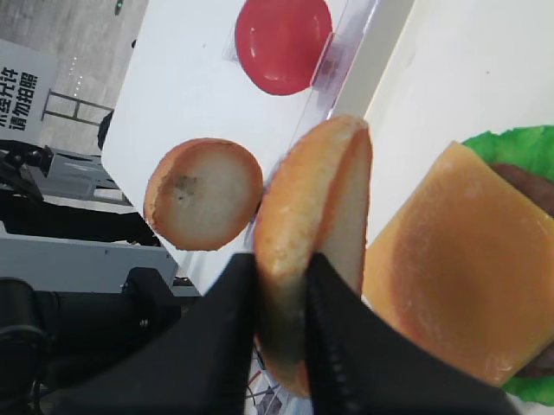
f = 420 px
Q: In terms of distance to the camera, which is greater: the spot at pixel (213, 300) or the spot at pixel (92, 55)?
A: the spot at pixel (92, 55)
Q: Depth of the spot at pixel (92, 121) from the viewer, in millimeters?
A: 2867 mm
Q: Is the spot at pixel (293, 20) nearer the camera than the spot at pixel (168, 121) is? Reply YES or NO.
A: YES
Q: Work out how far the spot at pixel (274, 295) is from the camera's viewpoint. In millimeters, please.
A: 108 mm
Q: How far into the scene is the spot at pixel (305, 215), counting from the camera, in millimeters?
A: 115 mm
